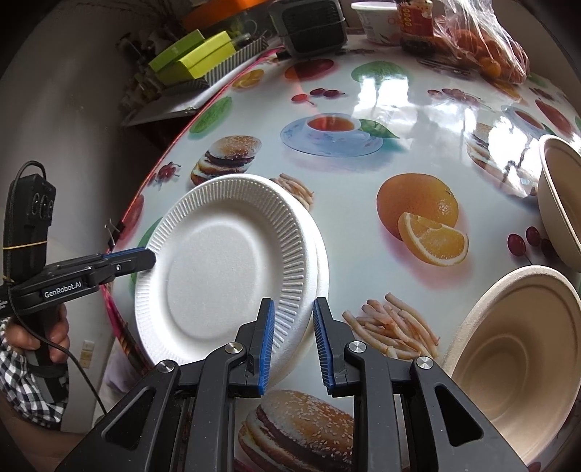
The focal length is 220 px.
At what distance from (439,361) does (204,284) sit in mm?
174

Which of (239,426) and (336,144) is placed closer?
(239,426)

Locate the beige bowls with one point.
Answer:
(516, 349)

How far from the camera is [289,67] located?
299mm

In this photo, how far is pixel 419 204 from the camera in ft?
0.47

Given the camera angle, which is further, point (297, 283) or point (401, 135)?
point (401, 135)

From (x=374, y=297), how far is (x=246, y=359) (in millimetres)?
92

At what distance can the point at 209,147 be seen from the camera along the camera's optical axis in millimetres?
266

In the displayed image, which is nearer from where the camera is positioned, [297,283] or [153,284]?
[297,283]

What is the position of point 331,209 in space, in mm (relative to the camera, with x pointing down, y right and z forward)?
(-29, 32, 168)

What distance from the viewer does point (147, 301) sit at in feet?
0.56

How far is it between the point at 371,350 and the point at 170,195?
28.3cm

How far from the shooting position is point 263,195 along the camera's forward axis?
0.500 ft

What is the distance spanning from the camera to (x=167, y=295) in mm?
174

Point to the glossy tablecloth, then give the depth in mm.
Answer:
(411, 98), 185 mm

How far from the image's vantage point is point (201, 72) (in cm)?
38.9

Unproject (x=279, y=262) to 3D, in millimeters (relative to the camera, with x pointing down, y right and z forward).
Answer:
(10, -7, 139)

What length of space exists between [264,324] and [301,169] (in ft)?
0.47

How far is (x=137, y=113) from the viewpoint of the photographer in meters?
0.66
